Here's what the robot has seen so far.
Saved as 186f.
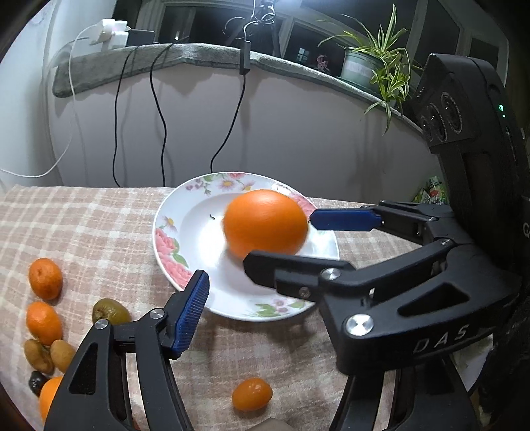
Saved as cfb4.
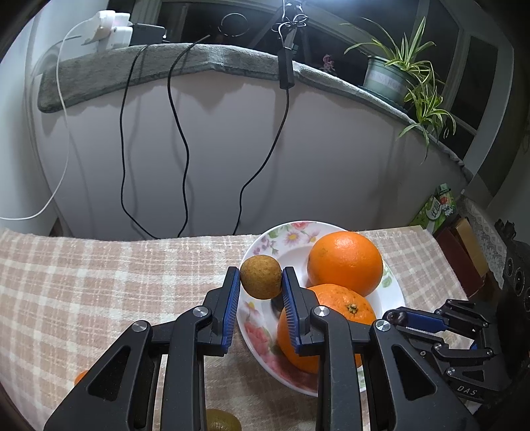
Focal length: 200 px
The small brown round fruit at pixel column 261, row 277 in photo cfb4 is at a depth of 11.4 centimetres.
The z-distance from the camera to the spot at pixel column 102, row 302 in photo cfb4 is 12.9 centimetres.
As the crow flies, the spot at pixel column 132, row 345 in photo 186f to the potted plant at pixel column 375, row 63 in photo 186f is 61.1 centimetres.
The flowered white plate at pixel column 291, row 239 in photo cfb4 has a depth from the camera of 20.8 centimetres.
